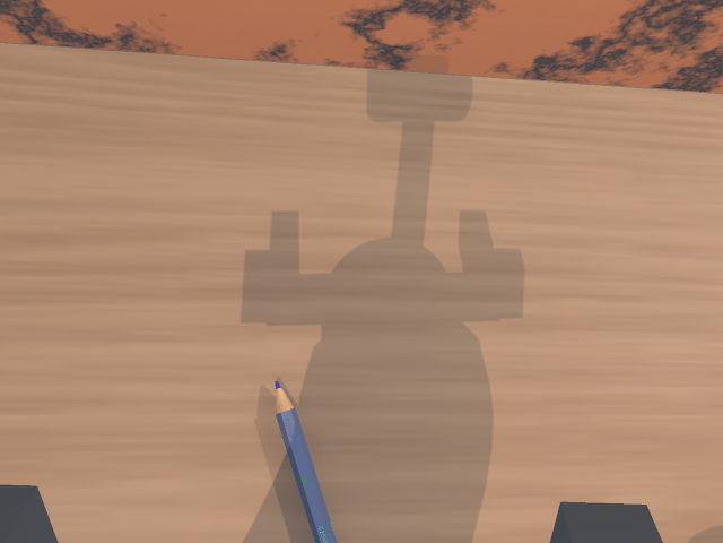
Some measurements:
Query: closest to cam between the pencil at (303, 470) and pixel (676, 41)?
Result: Should be the pencil at (303, 470).
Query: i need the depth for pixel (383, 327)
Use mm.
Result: Pixel (383, 327) sits about 348 mm away.
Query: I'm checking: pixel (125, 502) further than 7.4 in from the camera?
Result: Yep
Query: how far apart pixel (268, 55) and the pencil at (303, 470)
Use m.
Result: Somewhere around 0.679 m.
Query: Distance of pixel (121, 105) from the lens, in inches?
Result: About 13.9 in.
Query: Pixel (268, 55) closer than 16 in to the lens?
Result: Nope
